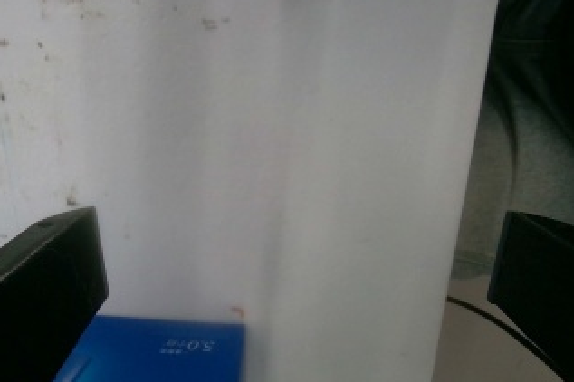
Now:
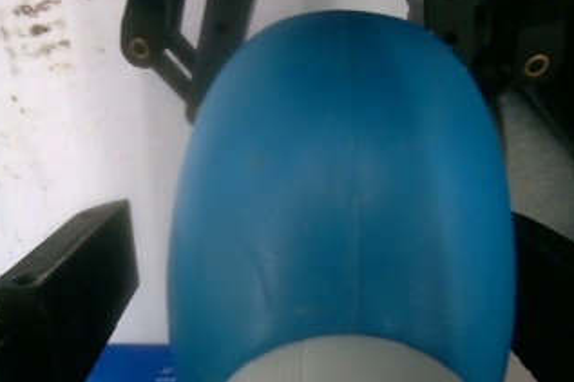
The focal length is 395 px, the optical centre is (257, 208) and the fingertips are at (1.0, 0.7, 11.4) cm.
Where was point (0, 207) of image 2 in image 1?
[11, 159]
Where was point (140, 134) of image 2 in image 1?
[166, 93]
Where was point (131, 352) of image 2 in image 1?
[125, 323]
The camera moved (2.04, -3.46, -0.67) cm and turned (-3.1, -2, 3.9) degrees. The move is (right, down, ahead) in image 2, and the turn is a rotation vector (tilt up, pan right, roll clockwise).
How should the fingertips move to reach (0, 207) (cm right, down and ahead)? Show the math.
Same point in image 1: (11, 159)
Lens distortion: small
With the camera's turn undone = (11, 159) rotated by (3.1, 2, -3.9) degrees = (25, 155)
Shift in y = 155 - 207 = -52 px
Pixels from centre = 155 - 208 = -53 px
Depth = (focal length · move down - pixels from centre · move ahead) / shift = (395 · (-3.46) - (-53) · (-0.67)) / (-52) = (-1366.7 - 35.51) / (-52) = -1402.21 / (-52) = 27.0 cm
Right of the camera ≈ -17.7 cm
Down from the camera ≈ -0.1 cm
Offset = (right, down, depth) - fingertips = (-17.7, -0.1, 27.0) - (1.0, 0.7, 11.4) = (-18.7, -0.8, 15.6) cm
If I closed now, would that point be between the fingertips? no
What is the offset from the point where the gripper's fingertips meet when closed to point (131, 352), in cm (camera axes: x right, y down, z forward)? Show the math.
Same point in image 1: (125, 323)
Lens distortion: small
With the camera's turn undone = (125, 323) rotated by (3.1, 2, -3.9) degrees = (149, 307)
Shift in y = 307 - 352 = -45 px
Pixels from centre = 307 - 208 = 99 px
Depth = (focal length · move down - pixels from centre · move ahead) / shift = (395 · (-3.46) - 99 · (-0.67)) / (-45) = (-1366.7 - (-66.33)) / (-45) = -1300.37 / (-45) = 28.9 cm
Right of the camera = (x - centre x) · depth / focal length = (131 - 257) · 28.9 / 395 = -9.2 cm
Down from the camera = (y - centre y) · depth / focal length = (352 - 208) · 28.9 / 395 = 10.5 cm
Offset = (right, down, depth) - fingertips = (-9.2, 10.5, 28.9) - (1.0, 0.7, 11.4) = (-10.2, 9.8, 17.5) cm
If I closed now, would that point be between the fingertips? no
